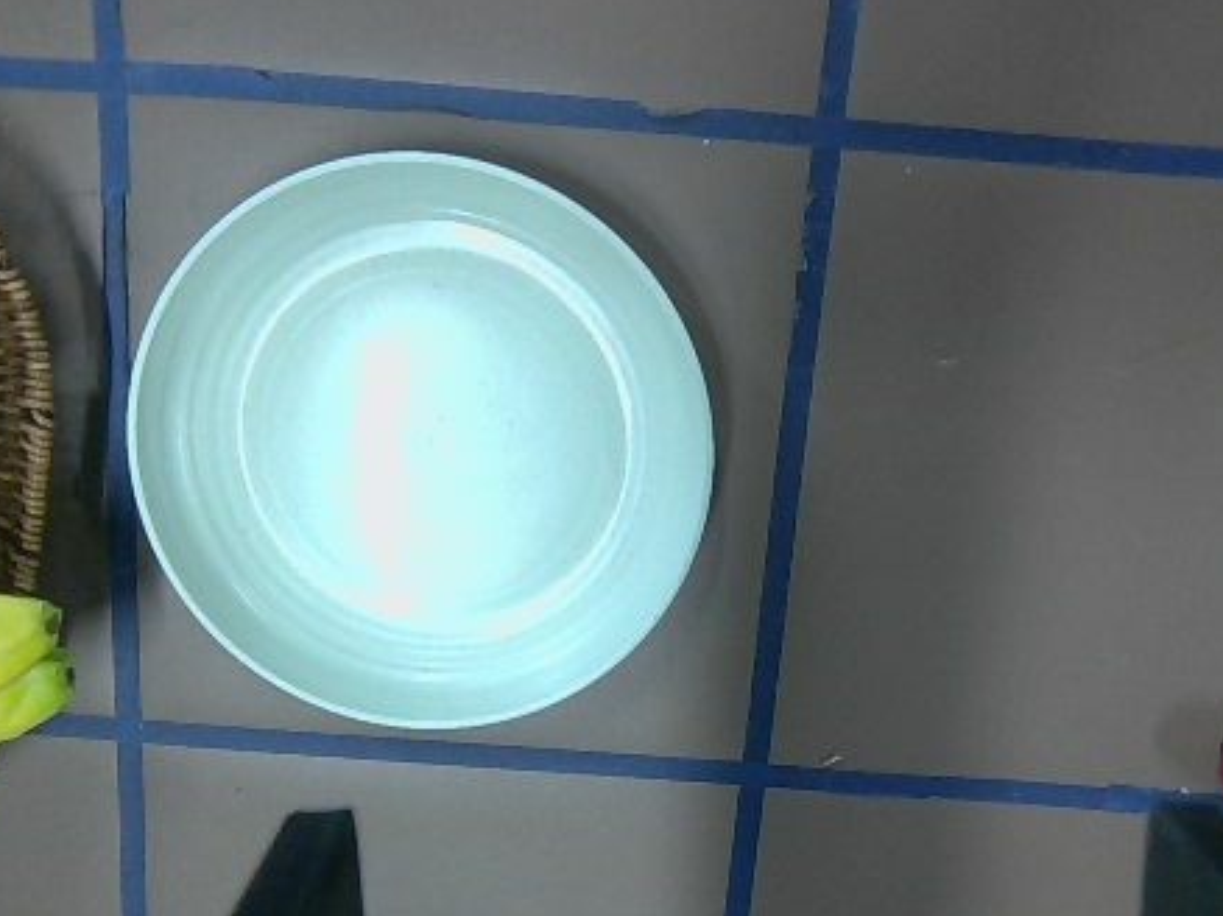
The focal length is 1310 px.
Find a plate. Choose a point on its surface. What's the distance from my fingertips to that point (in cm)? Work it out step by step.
Where the fingertips would meet: at (750, 832), depth ≈ 15.9 cm
Plate: at (420, 423), depth ≈ 45.5 cm
Ahead = object depth - fingertip depth = 45.5 - 15.9 = 29.6 cm
Right of the fingertips ≈ -9.4 cm
Down from the fingertips ≈ -7.1 cm
Total distance = sqrt(ahead^2 + right^2 + down^2) = sqrt(29.6^2 + (-9.4)^2 + (-7.1)^2) = 31.9 cm
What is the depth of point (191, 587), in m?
0.453
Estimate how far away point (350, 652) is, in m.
0.470
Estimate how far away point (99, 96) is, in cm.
43.2
